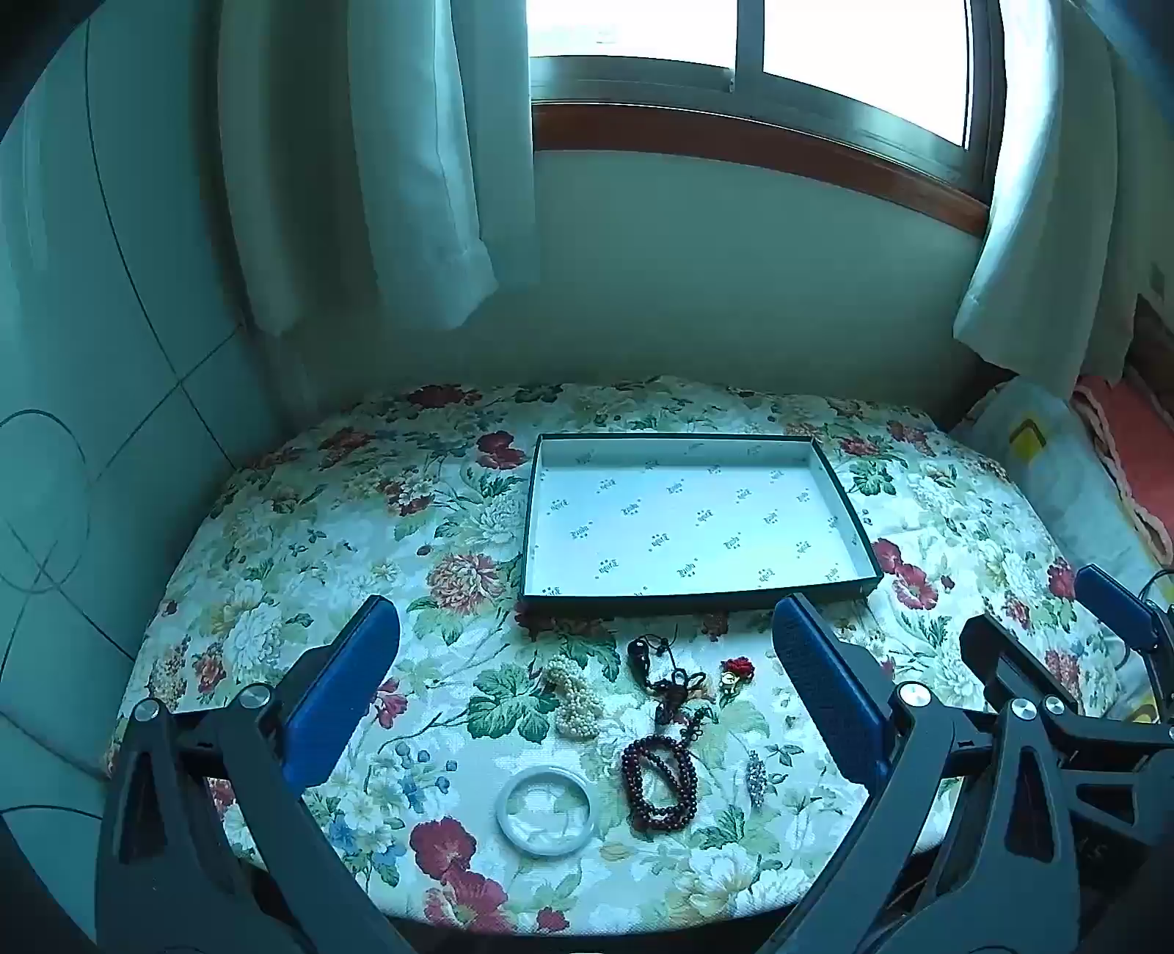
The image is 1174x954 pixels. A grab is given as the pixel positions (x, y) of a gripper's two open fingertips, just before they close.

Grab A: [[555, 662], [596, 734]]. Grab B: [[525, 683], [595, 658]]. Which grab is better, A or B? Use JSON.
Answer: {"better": "B", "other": "slips"}

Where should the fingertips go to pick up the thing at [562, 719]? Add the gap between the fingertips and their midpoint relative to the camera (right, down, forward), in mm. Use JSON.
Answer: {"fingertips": [[531, 707], [618, 685]], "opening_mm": 67, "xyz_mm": [-8, 167, 311]}

